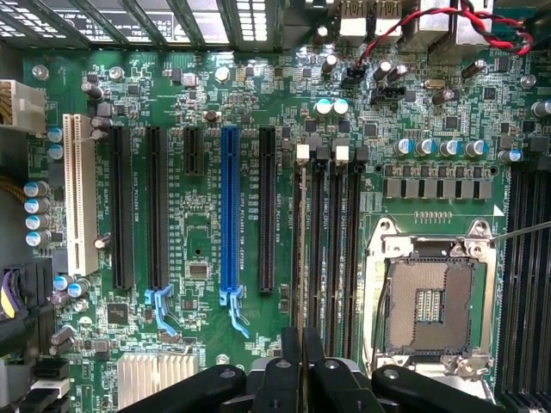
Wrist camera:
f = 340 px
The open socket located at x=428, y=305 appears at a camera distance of 19.9 cm.
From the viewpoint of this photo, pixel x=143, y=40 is 17.9 cm away.
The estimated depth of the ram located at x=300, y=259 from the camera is 19.4 cm.
